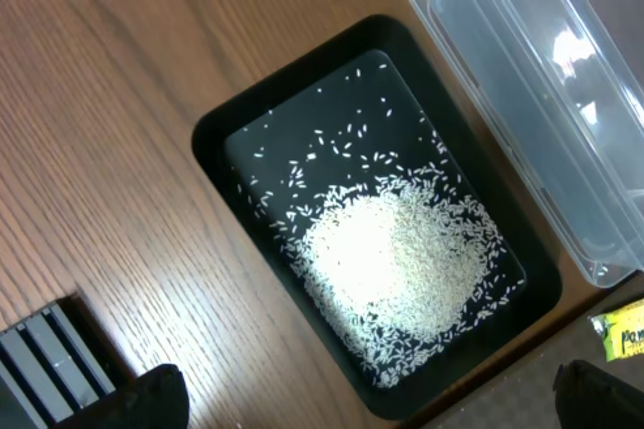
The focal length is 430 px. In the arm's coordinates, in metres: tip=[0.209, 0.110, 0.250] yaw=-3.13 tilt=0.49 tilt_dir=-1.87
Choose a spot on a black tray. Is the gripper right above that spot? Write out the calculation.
Black tray: pixel (375, 43)
Going straight down, the gripper lands at: (316, 279)
Error right in the picture: about 0.046 m
Error up in the picture: about 0.195 m
Picture right, in the arm's axes = (cos(yaw), sin(yaw)) = (cos(-3.13), sin(-3.13)) = (-1.000, -0.012)
Picture up, in the arm's axes = (-sin(yaw), cos(yaw)) = (0.012, -1.000)
Move = error right * picture right + error up * picture up = 0.046 * (-1.000, -0.012) + 0.195 * (0.012, -1.000) = (-0.044, -0.196) m
Goal = tip + move = (0.209, 0.110) + (-0.044, -0.196) = (0.165, -0.086) m
Length of the move = sqrt((-0.044)^2 + (-0.196)^2) = 0.201 m
Lined up (within 0.02 m)? 0.201 >= 0.02, so no
